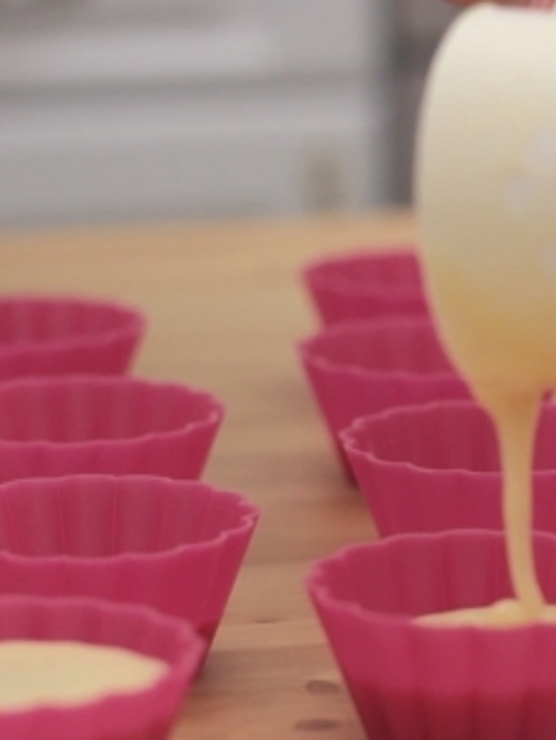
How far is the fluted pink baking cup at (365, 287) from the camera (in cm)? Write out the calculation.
Endpoints: (308, 292), (422, 279)
Real span ~ 3.3 cm
Span in pixels = sqrt((422 - 308)**2 + (292 - 279)**2) = 115 px
Focal length ~ 3310 px
Distance = focal length * real span / span in pixels = 3310 * 3.3 / 115 = 95.0 cm
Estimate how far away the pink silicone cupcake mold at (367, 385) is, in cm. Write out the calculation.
Endpoints: (320, 412), (442, 346)
Real span ~ 3.7 cm
Span in pixels = sqrt((442 - 320)**2 + (412 - 346)**2) = 139 px
Distance = focal length * real span / span in pixels = 3310 * 3.7 / 139 = 88.1 cm
